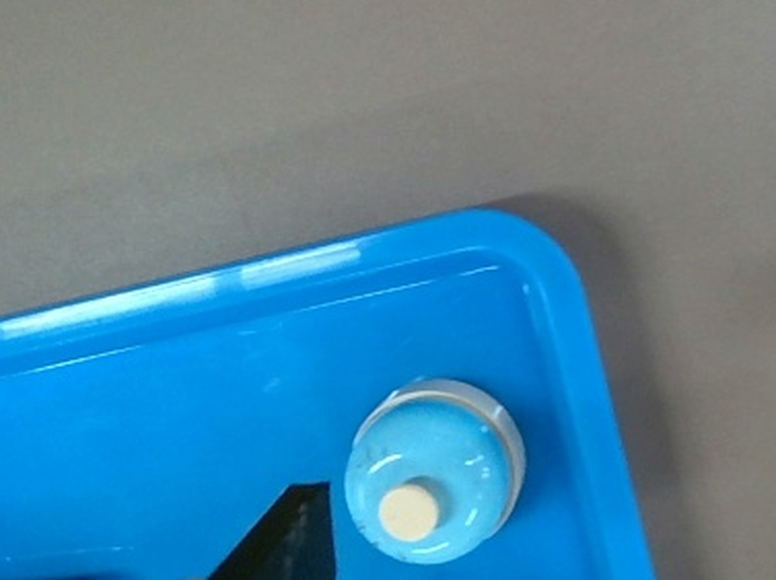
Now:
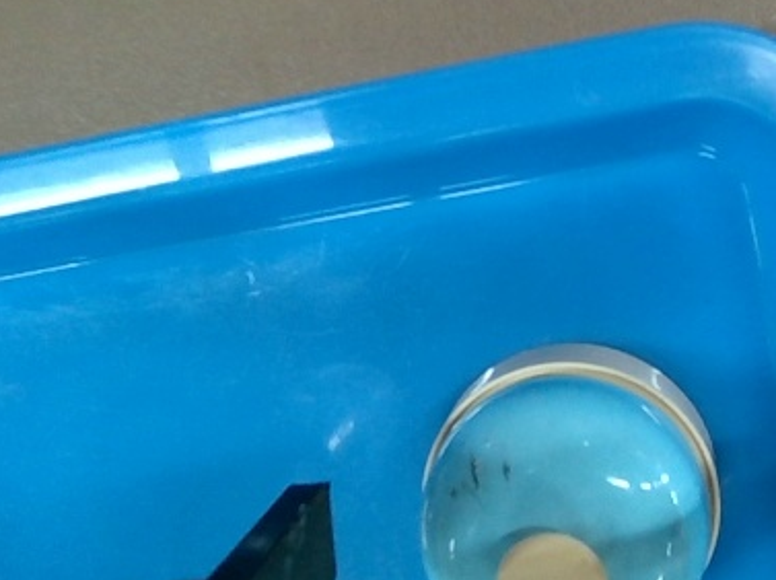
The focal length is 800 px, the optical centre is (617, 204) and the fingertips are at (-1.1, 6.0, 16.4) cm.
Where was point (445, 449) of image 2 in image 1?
[358, 442]
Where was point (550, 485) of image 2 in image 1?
[409, 459]
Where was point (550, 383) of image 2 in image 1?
[415, 404]
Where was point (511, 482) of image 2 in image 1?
[389, 459]
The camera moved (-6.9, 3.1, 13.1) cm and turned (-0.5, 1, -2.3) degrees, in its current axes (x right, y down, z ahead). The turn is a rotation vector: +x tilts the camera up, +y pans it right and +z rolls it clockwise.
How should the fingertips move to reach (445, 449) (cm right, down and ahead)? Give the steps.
Same point in image 1: (358, 442)
Lens distortion: small
Corrected for the turn = (358, 442) rotated by (0.5, -1, 2.3) degrees = (334, 425)
Disparity in x = 334 - 445 = -111 px
Pixels from centre = 334 - 617 = -283 px
Depth = (focal length · move right - pixels from centre · move ahead) / disparity = (800 · (-6.9) - (-283) · 13.1) / (-111) = (-5520 - (-3707.3)) / (-111) = -1812.7 / (-111) = 16.3 cm
Right of the camera = (x - centre x) · depth / focal length = (445 - 617) · 16.3 / 800 = -3.5 cm
Down from the camera = (y - centre y) · depth / focal length = (449 - 204) · 16.3 / 800 = 5.0 cm
Offset = (right, down, depth) - fingertips = (-3.5, 5.0, 16.3) - (-1.1, 6.0, 16.4) = (-2.4, -1.0, -0.1) cm
Would the fingertips close on that exact spot? maybe
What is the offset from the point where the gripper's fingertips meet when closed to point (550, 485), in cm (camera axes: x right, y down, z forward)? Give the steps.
Same point in image 1: (409, 459)
Lens distortion: small
Corrected for the turn = (409, 459) rotated by (0.5, -1, 2.3) degrees = (385, 444)
Disparity in x = 385 - 550 = -165 px
Pixels from centre = 385 - 617 = -232 px
Depth = (focal length · move right - pixels from centre · move ahead) / disparity = (800 · (-6.9) - (-232) · 13.1) / (-165) = (-5520 - (-3039.2)) / (-165) = -2480.8 / (-165) = 15.0 cm
Right of the camera = (x - centre x) · depth / focal length = (550 - 617) · 15.0 / 800 = -1.3 cm
Down from the camera = (y - centre y) · depth / focal length = (485 - 204) · 15.0 / 800 = 5.3 cm
Offset = (right, down, depth) - fingertips = (-1.3, 5.3, 15.0) - (-1.1, 6.0, 16.4) = (-0.2, -0.7, -1.4) cm
Would the fingertips close on that exact spot? yes
